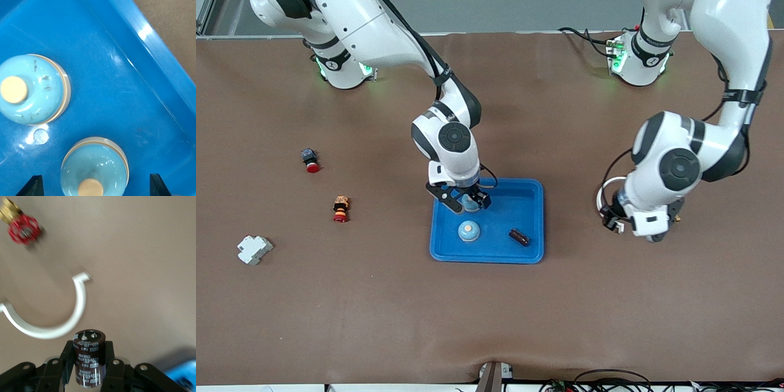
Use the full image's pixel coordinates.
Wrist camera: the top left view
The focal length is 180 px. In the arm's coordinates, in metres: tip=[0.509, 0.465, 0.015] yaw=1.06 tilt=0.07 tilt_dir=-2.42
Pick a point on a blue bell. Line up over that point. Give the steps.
Blue bell: at (93, 175)
Going straight down, the gripper lands at: (96, 177)
Offset right in the picture ≈ 0.000 m
Offset up in the picture ≈ 0.012 m
Picture right, in the arm's axes = (cos(yaw), sin(yaw)) = (cos(1.06), sin(1.06)) = (0.489, 0.872)
Picture up, in the arm's axes = (-sin(yaw), cos(yaw)) = (-0.872, 0.489)
Move = offset right × picture right + offset up × picture up = 0.000 × (0.489, 0.872) + 0.012 × (-0.872, 0.489) = (-0.010, 0.006) m
Goal = tip + move = (0.509, 0.465) + (-0.010, 0.006) = (0.499, 0.471) m
Length of the move = √((-0.010)² + 0.006²) = 0.012 m
Lined up before moving (within 0.02 m)? 0.012 < 0.02, so yes
